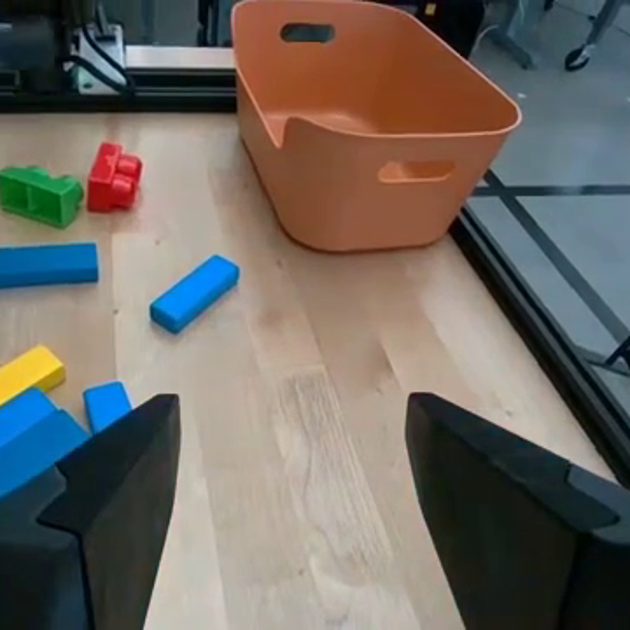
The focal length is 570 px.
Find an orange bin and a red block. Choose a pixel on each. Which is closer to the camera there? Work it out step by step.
Orange bin: at (378, 121), depth ≈ 61.8 cm
Red block: at (118, 167), depth ≈ 49.0 cm
Comparison: 49.0 < 61.8
Closer to the camera: red block
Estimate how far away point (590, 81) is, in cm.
298.4
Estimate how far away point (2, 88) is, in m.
0.59
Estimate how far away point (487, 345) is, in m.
0.42
